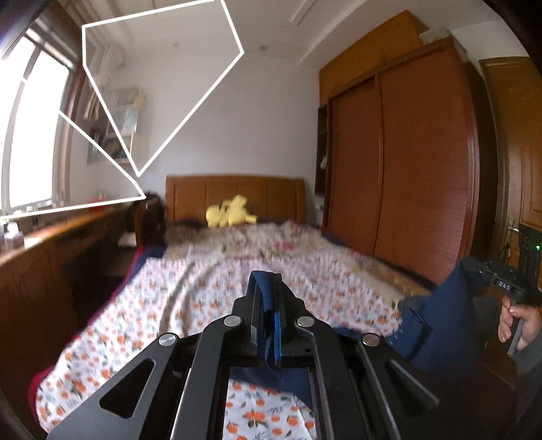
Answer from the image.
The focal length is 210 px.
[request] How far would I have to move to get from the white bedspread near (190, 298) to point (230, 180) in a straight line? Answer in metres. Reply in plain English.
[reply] Best guess: 1.52 metres.
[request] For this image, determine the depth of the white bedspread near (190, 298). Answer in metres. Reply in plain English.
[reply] It's about 0.80 metres away.
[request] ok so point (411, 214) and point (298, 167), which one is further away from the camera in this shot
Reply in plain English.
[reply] The more distant is point (298, 167).
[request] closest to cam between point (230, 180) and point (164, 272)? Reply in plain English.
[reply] Pretty sure it's point (164, 272).
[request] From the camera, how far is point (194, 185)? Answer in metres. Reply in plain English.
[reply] Approximately 2.01 metres.
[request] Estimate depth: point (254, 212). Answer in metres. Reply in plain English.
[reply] Looks like 2.15 metres.
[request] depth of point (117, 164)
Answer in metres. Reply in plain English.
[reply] 1.78 metres.
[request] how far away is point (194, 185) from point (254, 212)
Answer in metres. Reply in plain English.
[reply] Around 0.69 metres.
